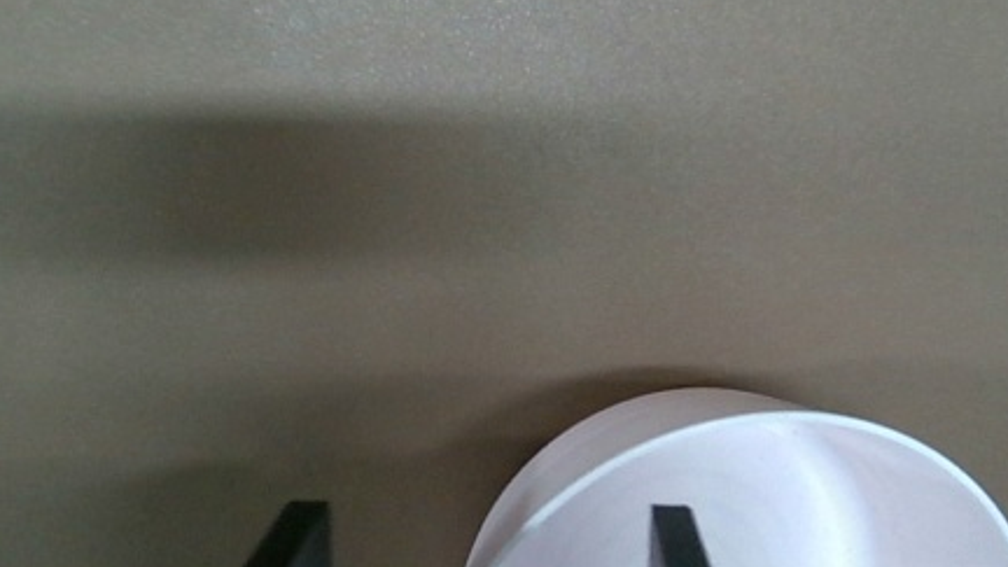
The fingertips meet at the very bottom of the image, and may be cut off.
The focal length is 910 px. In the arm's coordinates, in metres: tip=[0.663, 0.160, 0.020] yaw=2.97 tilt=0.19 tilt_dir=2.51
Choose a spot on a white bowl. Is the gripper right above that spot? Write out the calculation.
White bowl: pixel (831, 516)
Going straight down, the gripper lands at: (489, 548)
Error right in the image: about 0.081 m
Error up in the image: about -0.017 m (measured in the arm's xy plane; from this camera angle, the point appears above the landing spot)
Image right, in the arm's axes = (cos(yaw), sin(yaw)) = (cos(2.97), sin(2.97)) = (-0.985, 0.171)
Image up, in the arm's axes = (-sin(yaw), cos(yaw)) = (-0.171, -0.985)
Move = error right * image right + error up * image up = 0.081 * (-0.985, 0.171) + (-0.017) * (-0.171, -0.985) = (-0.077, 0.031) m
Goal = tip + move = (0.663, 0.160) + (-0.077, 0.031) = (0.586, 0.191) m
Length of the move = sqrt((-0.077)^2 + 0.031^2) = 0.083 m
Lined up (within 0.02 m)? 0.083 >= 0.02, so no
